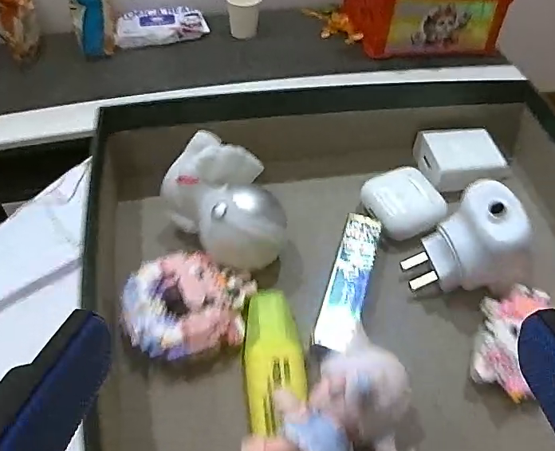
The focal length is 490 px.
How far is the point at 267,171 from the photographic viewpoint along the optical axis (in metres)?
0.295

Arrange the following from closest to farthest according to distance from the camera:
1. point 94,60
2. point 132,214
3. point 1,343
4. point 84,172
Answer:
1. point 1,343
2. point 132,214
3. point 84,172
4. point 94,60

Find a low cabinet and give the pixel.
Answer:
(162, 87)

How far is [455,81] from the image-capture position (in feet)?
0.928

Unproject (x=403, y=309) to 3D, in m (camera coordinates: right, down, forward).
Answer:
(0.064, 0.044, 0.245)

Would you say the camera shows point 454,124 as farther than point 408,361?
Yes

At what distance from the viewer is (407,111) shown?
291 mm

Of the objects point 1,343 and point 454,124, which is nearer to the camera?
point 1,343

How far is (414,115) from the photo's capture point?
0.962 ft

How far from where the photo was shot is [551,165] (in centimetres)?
28.1

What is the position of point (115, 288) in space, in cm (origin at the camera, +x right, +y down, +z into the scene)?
(-8.2, 3.3, 23.9)

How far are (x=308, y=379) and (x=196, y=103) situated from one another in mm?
155

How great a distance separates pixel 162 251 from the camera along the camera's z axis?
0.261 m

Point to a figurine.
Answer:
(226,205)

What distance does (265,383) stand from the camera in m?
0.204

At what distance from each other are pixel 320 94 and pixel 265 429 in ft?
0.596

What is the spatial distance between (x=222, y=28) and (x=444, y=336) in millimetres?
915

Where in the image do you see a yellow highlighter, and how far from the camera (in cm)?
(274, 365), 20.9 cm

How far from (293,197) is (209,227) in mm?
79

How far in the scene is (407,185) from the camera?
0.271m

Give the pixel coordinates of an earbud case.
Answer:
[402,201]

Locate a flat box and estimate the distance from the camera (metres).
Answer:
(350,285), 0.234 metres

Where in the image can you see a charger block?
(462,151)
